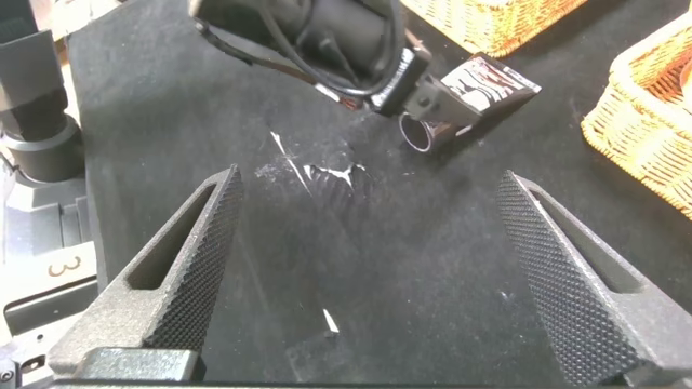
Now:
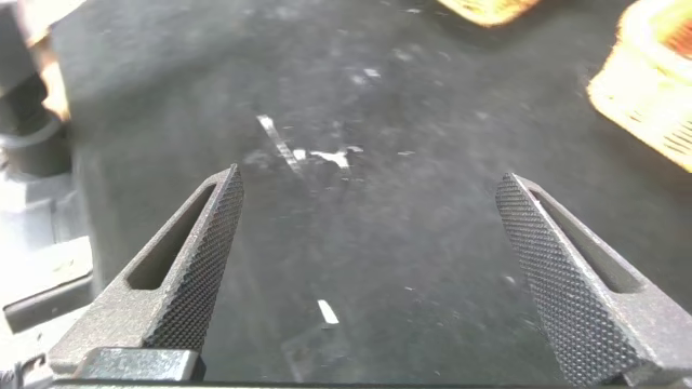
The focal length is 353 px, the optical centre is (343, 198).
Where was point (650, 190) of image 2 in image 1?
[633, 217]
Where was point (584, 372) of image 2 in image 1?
on the gripper
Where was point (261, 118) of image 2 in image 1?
[272, 134]
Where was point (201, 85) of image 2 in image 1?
[215, 101]
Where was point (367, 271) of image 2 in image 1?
[369, 283]
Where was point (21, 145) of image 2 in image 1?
[31, 149]
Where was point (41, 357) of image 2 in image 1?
[40, 359]
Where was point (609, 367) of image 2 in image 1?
on the gripper
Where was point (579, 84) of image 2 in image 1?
[572, 118]
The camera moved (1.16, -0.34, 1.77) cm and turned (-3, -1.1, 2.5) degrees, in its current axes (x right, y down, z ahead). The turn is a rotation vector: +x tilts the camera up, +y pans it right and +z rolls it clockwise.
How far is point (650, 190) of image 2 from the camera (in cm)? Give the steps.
In image 1: (633, 217)
Lens distortion: small
Without the rotation = (633, 217) rotated by (3, 1.1, -2.5) degrees = (645, 186)
Disparity in x = 645 - 650 = -5 px, too small to triangulate
Depth: about 24.2 cm
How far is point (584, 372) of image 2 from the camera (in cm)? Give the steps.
In image 1: it moves with the camera, so can't triangulate
Depth: about 8.4 cm
